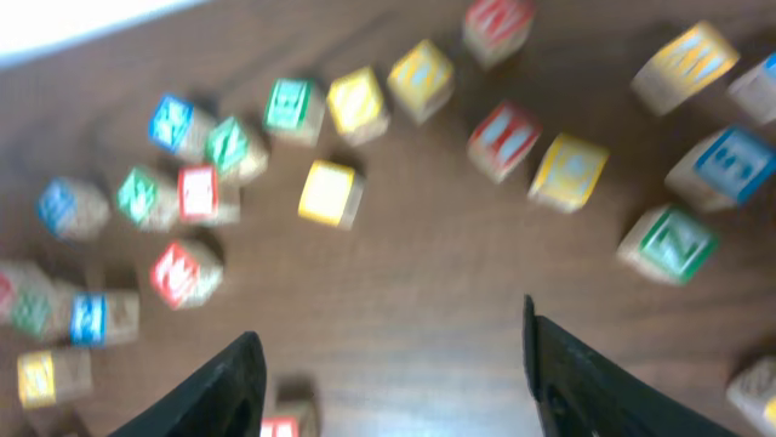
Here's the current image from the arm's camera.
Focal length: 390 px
**Question:** If a robot that mixes up left and right were told to grab the one on the right in this view, which of the red-edged block at pixel (176,267) or the yellow block at pixel (354,98) would it grab?
**Answer:** the red-edged block

**Question:** Would a line sliding down from the top of the photo reach the yellow block at pixel (354,98) before the red-edged block at pixel (176,267)?
**Answer:** yes

**Question:** To line the green-edged block at pixel (677,244) up vertically with the yellow block at pixel (354,98) in the picture, must the green-edged block at pixel (677,244) slide to the left?
**Answer:** yes

**Question:** In a copy of this image mirrored top-to-bottom, is the red-edged block at pixel (176,267) to the left or right of the green-edged block at pixel (677,244)?
**Answer:** left

